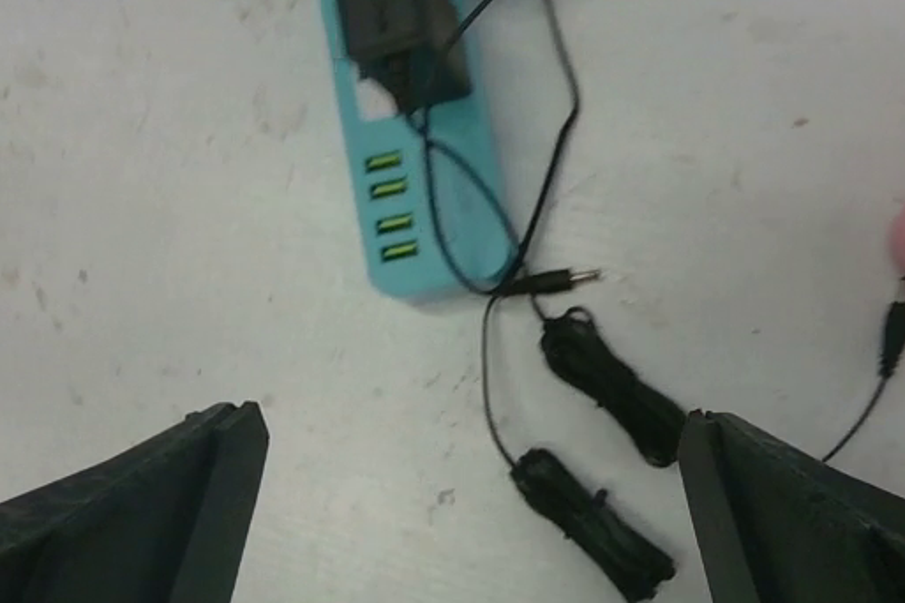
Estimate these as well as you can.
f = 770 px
lateral correction for the teal power strip at (410,274): left
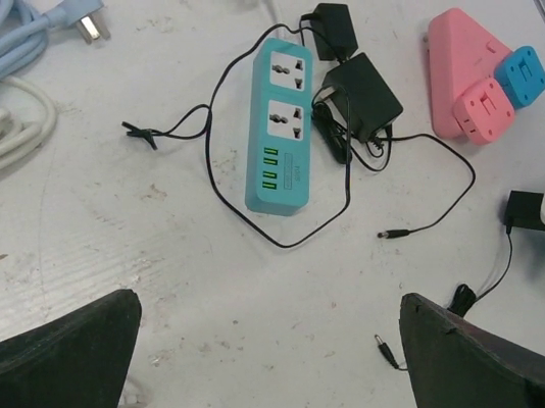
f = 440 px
lateral correction for the black adapter plug at (374,107): right
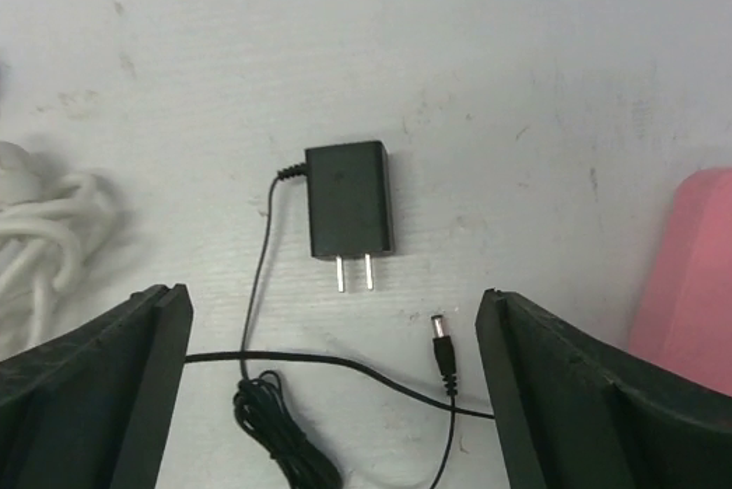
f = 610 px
lateral correction for the small black plug at (445,350): right
